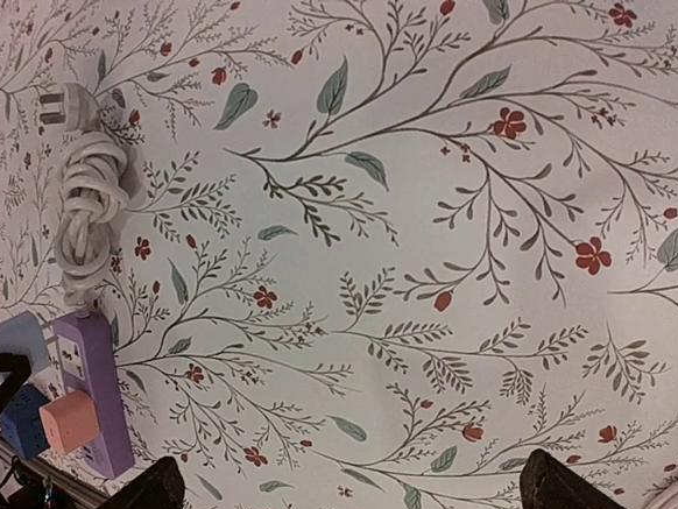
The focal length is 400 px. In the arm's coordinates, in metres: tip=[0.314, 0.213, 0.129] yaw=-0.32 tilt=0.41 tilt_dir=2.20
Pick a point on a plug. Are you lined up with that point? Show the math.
Plug: at (75, 111)
Where the gripper would land: (426, 333)
Gap right in the image: about -0.215 m
Gap up in the image: about 0.141 m
Image right, in the arm's axes = (cos(yaw), sin(yaw)) = (cos(-0.32), sin(-0.32)) = (0.949, -0.315)
Image up, in the arm's axes = (-sin(yaw), cos(yaw)) = (0.315, 0.949)
Move = gap right * image right + gap up * image up = -0.215 * (0.949, -0.315) + 0.141 * (0.315, 0.949) = (-0.160, 0.202) m
Target = tip + move = (0.314, 0.213) + (-0.160, 0.202) = (0.154, 0.415) m
Distance to move = sqrt((-0.160)^2 + 0.202^2) = 0.258 m
Lined up (within 0.02 m)? 0.258 >= 0.02, so no
